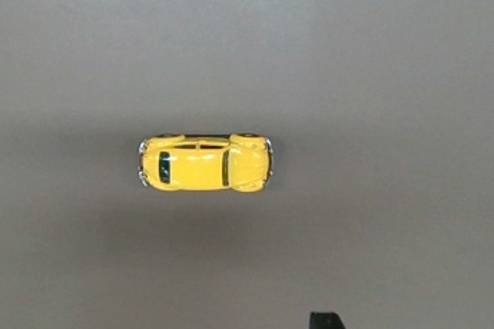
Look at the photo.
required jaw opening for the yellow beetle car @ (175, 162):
4.2 cm
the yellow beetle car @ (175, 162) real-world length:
10.3 cm
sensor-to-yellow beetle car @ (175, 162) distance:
42.7 cm
